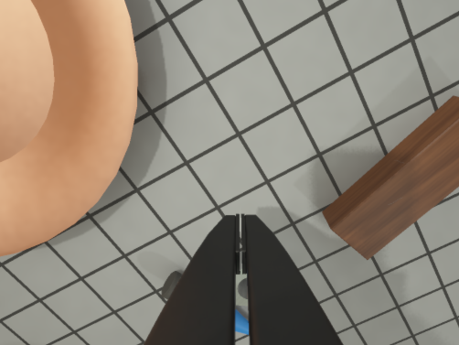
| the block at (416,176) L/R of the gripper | right |
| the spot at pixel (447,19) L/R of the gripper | right |
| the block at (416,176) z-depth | 171 millimeters |
